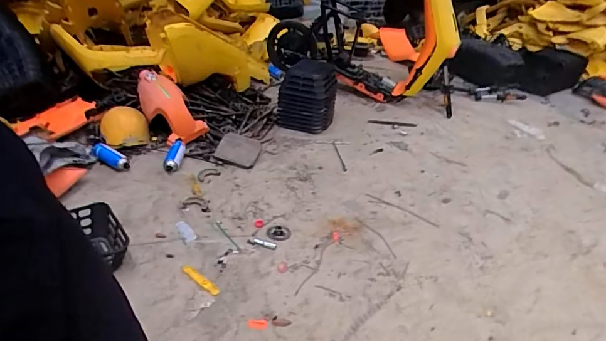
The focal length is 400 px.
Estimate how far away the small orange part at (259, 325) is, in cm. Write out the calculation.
Endpoints: (247, 324), (268, 324)
Actual size: about 5.7 cm
Apparent size = 268 - 247 = 21 px
Distance = focal length * actual size / apparent size = 400 * 5.7 / 21 = 108.6 cm
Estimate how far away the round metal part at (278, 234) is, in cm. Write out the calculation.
Endpoints: (266, 232), (291, 232)
Actual size: about 8.9 cm
Apparent size = 291 - 266 = 25 px
Distance = focal length * actual size / apparent size = 400 * 8.9 / 25 = 142.4 cm
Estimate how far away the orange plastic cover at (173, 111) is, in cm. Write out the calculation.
Endpoints: (139, 72), (191, 141)
Actual size: about 40.1 cm
Apparent size = sqrt((191 - 139)^2 + (141 - 72)^2) = 86 px
Distance = focal length * actual size / apparent size = 400 * 40.1 / 86 = 186.5 cm
